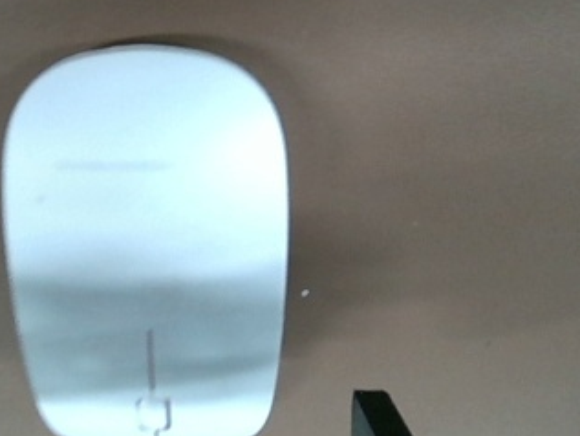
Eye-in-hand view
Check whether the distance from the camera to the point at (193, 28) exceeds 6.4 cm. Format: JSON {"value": true}
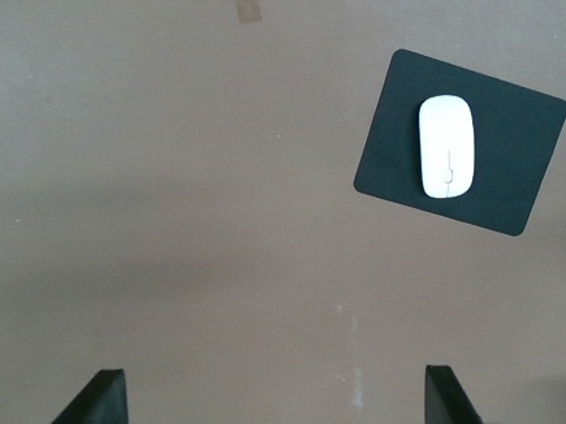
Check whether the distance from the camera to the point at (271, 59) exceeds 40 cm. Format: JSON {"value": true}
